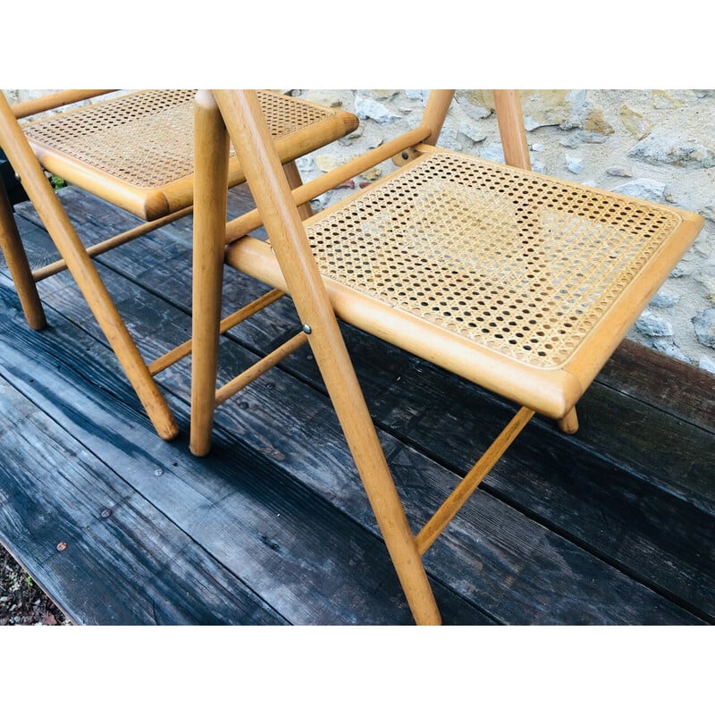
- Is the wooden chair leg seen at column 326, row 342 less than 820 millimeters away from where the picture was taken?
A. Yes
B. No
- B
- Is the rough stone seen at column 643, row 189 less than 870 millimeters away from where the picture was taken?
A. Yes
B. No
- B
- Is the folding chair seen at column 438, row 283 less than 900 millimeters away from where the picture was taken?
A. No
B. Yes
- A
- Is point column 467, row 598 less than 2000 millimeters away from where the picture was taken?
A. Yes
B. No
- A
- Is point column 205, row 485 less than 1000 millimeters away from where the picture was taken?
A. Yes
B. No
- B
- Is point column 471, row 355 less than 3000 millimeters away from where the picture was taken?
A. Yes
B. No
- A
